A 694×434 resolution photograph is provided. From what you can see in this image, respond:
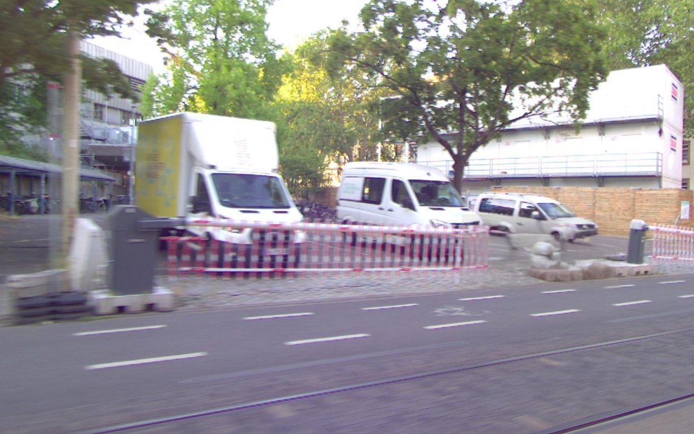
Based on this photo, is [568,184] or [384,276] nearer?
[384,276]

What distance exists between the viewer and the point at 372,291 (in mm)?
8797

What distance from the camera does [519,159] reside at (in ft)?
106

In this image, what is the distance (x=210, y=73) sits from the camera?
25.1 meters

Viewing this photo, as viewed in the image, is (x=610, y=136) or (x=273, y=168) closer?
(x=273, y=168)

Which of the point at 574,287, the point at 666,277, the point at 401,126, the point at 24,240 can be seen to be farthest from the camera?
the point at 401,126

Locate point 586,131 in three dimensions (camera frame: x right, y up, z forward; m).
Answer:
(13.59, 4.70, 30.90)

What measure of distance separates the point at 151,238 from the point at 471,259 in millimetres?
8370

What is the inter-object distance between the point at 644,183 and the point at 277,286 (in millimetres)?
24901

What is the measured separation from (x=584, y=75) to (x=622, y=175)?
17805mm

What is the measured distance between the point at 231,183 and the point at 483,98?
9.68 m

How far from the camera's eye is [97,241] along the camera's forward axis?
8.66 metres

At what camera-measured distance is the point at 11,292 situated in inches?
305

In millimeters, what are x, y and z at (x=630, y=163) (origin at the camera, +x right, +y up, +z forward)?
(14819, 2705, 28510)

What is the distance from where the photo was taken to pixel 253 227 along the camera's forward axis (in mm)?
8669

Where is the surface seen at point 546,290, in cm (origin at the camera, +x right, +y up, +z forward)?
(338, -119, 927)

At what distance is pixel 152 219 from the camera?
303 inches

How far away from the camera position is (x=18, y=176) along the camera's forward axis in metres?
31.0

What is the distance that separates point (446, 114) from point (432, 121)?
1.60 meters

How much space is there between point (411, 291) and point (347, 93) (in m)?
61.9

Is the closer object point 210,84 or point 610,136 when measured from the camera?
point 210,84

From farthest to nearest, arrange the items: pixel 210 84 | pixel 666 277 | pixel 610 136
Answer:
pixel 610 136
pixel 210 84
pixel 666 277

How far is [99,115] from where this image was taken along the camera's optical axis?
53336mm
